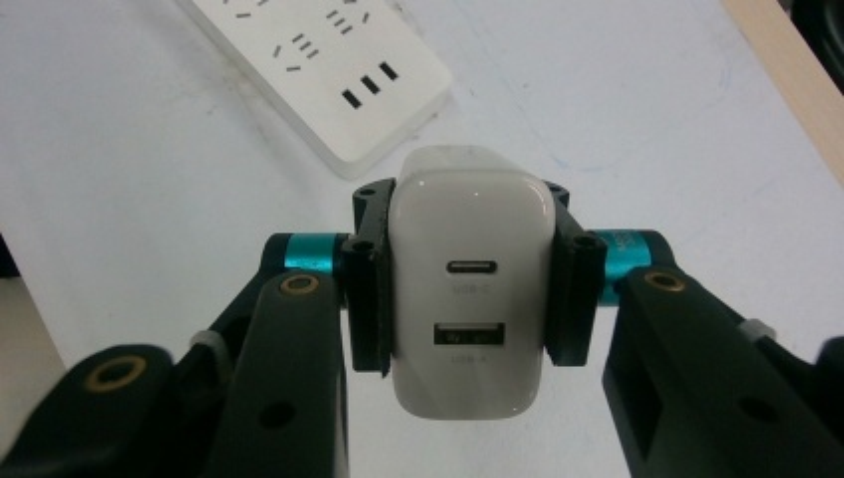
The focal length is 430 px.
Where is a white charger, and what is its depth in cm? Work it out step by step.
Position in the image: (470, 289)
Endpoints: (395, 282), (546, 282)
Span in the image = 546 - 395 = 151 px
Actual span ~ 3.3 cm
Distance = focal length * actual span / span in the image = 430 * 3.3 / 151 = 9.4 cm
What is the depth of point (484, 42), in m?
0.298
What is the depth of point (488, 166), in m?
0.092
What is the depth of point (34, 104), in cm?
24.0
